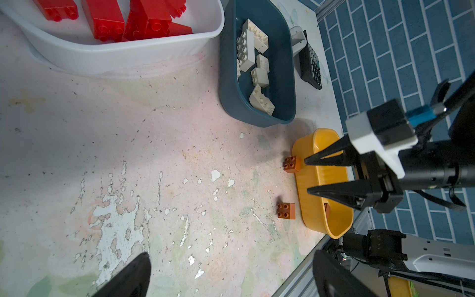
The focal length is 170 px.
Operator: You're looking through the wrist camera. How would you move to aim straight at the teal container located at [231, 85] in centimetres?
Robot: 0.2 cm right; 6.9 cm up
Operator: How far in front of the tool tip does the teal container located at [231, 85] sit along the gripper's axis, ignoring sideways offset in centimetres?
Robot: ~23.7 cm
